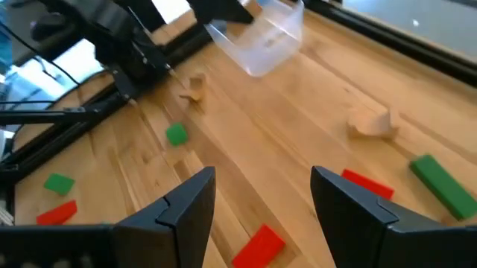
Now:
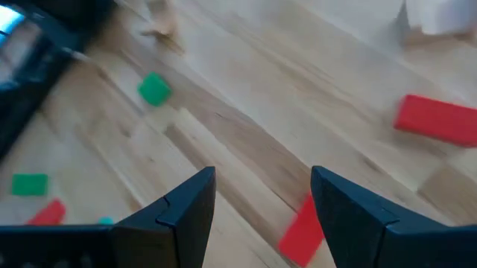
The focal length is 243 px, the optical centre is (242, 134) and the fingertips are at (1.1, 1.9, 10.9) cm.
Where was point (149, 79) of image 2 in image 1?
[175, 127]
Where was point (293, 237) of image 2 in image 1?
[243, 256]
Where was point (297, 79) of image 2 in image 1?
[276, 147]
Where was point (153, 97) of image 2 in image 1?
[174, 140]
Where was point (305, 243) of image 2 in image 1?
[254, 260]
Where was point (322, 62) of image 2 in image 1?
[295, 139]
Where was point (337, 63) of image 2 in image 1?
[305, 142]
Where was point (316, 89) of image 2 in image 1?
[287, 156]
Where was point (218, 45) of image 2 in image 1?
[228, 114]
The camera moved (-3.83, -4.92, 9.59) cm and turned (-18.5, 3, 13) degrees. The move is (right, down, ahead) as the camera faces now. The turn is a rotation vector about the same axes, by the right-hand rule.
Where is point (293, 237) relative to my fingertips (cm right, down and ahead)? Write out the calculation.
In image 1: (243, 256)
Lens distortion: small
Corrected for the turn = (243, 256) rotated by (18.5, -3, -13) degrees = (247, 168)
Parallax in y = 168 − 237 = -69 px
Pixels from centre = 168 − 134 = 34 px
Depth = (focal length × move down − pixels from centre × move ahead) ÷ parallax = (243 × (-4.92) − 34 × 9.59) ÷ (-69) = (-1195.56 − 326.06) ÷ (-69) = -1521.62 ÷ (-69) = 22.1 cm
Right of the camera = (x − centre x) × depth ÷ focal length = (293 − 242) × 22.1 ÷ 243 = 4.6 cm
Down from the camera = (y − centre y) × depth ÷ focal length = (237 − 134) × 22.1 ÷ 243 = 9.4 cm
From the fingertips = (right, down, depth) − fingertips = (4.6, 9.4, 22.1) − (1.1, 1.9, 10.9) = (3.5, 7.5, 11.2) cm
Would the fingertips close on that exact spot? no
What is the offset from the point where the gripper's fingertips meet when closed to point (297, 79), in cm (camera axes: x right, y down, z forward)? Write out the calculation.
In image 1: (276, 147)
Lens distortion: small
Corrected for the turn = (276, 147) rotated by (18.5, -3, -13) degrees = (257, 61)
Parallax in x = 257 − 297 = -40 px
Pixels from centre = 257 − 242 = 15 px
Depth = (focal length × move right − pixels from centre × move ahead) ÷ parallax = (243 × (-3.83) − 15 × 9.59) ÷ (-40) = (-930.69 − 143.85) ÷ (-40) = -1074.54 ÷ (-40) = 26.9 cm
Right of the camera = (x − centre x) × depth ÷ focal length = (297 − 242) × 26.9 ÷ 243 = 6.1 cm
Down from the camera = (y − centre y) × depth ÷ focal length = (79 − 134) × 26.9 ÷ 243 = -6.1 cm
From the fingertips = (right, down, depth) − fingertips = (6.1, -6.1, 26.9) − (1.1, 1.9, 10.9) = (5.0, -8.0, 16.0) cm
Would the fingertips close on that exact spot? no
